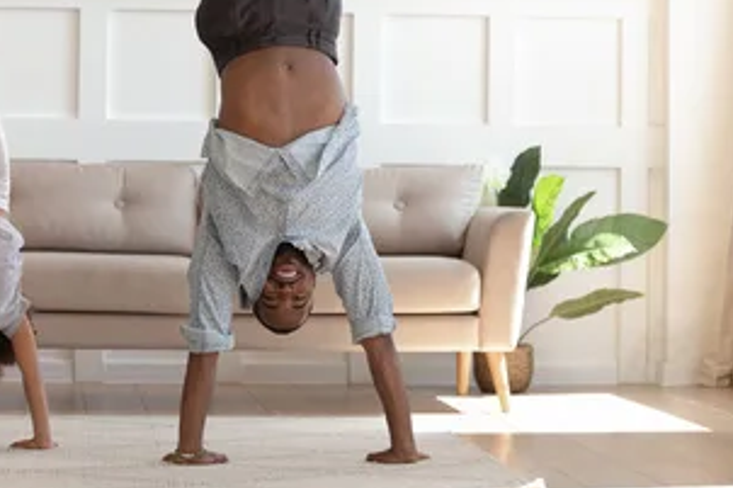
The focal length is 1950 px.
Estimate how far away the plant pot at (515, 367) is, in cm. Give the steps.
Edge pixels: (472, 368), (534, 368)
True size: about 22.0 cm
Size in pixels = 534 - 472 = 62 px
Depth = focal length * true size / size in pixels = 1950 * 22.0 / 62 = 691.9 cm
